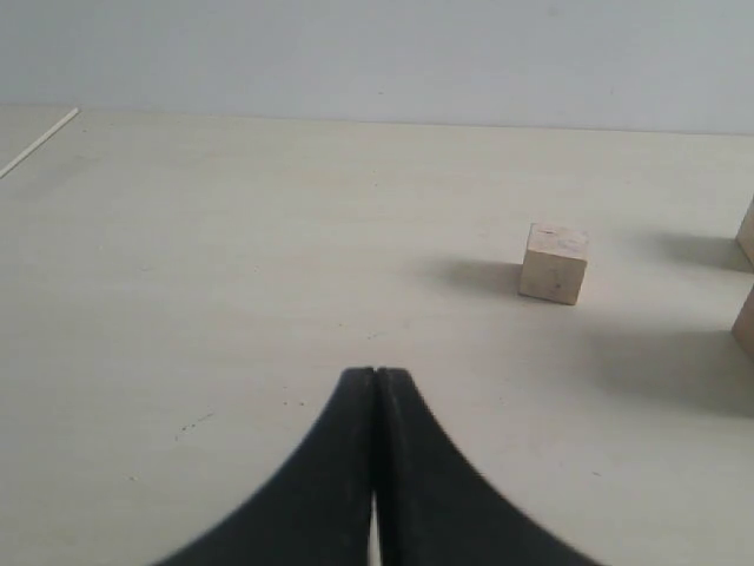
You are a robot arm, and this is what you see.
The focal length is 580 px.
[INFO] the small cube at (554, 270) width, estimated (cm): 4
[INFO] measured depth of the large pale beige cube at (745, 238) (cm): 47
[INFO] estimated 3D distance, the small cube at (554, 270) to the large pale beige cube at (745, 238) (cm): 19
